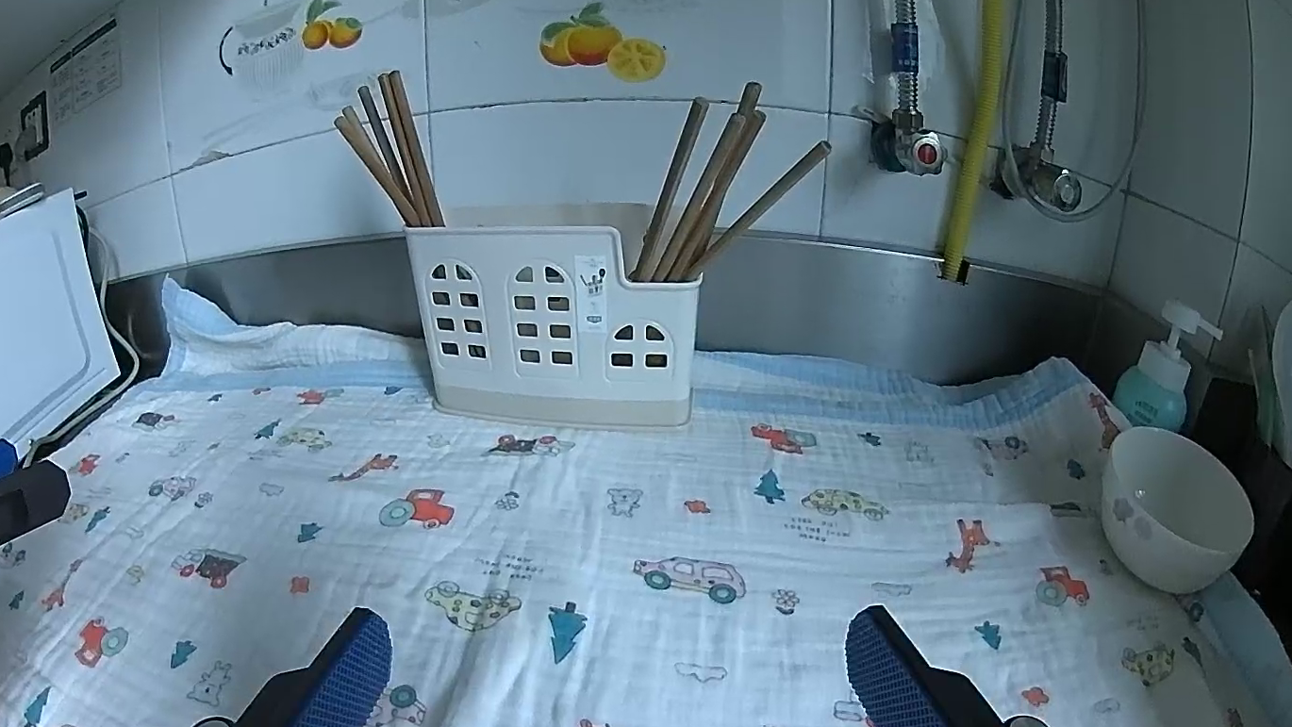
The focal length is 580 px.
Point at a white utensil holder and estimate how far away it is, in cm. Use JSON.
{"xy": [539, 327], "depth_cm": 36.9}
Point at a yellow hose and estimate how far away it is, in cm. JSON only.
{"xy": [995, 72], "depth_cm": 30.9}
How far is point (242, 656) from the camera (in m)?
0.235
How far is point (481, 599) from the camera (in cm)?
27.6
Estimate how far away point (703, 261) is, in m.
0.332
